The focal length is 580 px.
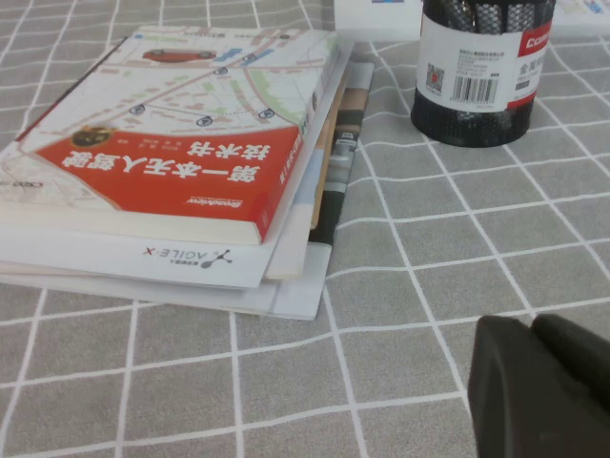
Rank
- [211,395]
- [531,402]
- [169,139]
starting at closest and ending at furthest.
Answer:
1. [531,402]
2. [211,395]
3. [169,139]

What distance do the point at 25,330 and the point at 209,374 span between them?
99 mm

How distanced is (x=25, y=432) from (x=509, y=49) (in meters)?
0.320

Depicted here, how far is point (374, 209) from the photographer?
340 millimetres

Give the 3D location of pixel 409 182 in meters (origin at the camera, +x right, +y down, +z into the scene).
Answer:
(0.068, -0.034, 0.358)

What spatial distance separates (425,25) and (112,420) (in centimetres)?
28.5

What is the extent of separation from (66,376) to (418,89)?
278 millimetres

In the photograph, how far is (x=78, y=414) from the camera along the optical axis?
248 millimetres

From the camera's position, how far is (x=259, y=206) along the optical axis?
29.6cm

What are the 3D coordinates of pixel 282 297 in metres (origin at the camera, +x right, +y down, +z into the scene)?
(-0.008, 0.030, 0.288)

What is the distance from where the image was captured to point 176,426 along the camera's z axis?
0.241 metres

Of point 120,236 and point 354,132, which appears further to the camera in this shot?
point 354,132

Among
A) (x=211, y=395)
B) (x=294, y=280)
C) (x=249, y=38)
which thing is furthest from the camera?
(x=249, y=38)

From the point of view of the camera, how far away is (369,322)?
0.277 m

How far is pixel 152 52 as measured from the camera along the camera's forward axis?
0.449 metres

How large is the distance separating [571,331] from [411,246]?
21.2cm

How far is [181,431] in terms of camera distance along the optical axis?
239 mm

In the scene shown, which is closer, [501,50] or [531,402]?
[531,402]

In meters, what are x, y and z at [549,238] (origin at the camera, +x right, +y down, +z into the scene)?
(0.136, 0.001, 0.315)

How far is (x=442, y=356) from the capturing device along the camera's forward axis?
0.260 m

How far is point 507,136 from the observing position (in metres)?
0.381

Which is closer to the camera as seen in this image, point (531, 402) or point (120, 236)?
point (531, 402)
